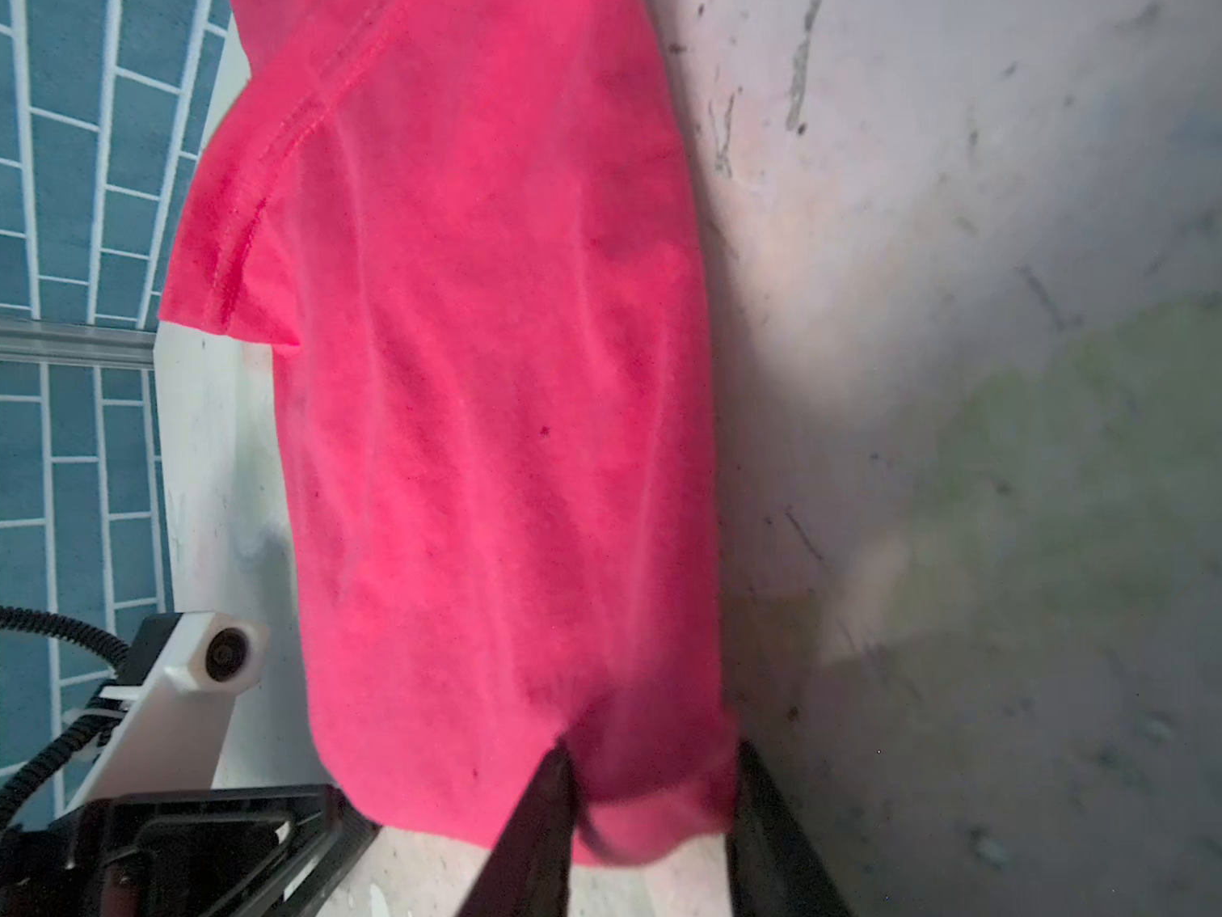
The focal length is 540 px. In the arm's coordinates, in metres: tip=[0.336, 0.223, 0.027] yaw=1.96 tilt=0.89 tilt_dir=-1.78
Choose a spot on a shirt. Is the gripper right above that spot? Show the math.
Shirt: at (508, 416)
Where the gripper would land: (634, 769)
Gap right in the picture ≈ -0.028 m
Gap up in the picture ≈ 0.058 m
Picture right, in the arm's axes = (cos(yaw), sin(yaw)) = (cos(1.96), sin(1.96)) = (-0.379, 0.925)
Picture up, in the arm's axes = (-sin(yaw), cos(yaw)) = (-0.925, -0.379)
Move = gap right × picture right + gap up × picture up = -0.028 × (-0.379, 0.925) + 0.058 × (-0.925, -0.379) = (-0.043, -0.048) m
Goal = tip + move = (0.336, 0.223) + (-0.043, -0.048) = (0.293, 0.175) m
Length of the move = √((-0.043)² + (-0.048)²) = 0.064 m
Lined up (within 0.02 m)? 0.064 ≥ 0.02, so no
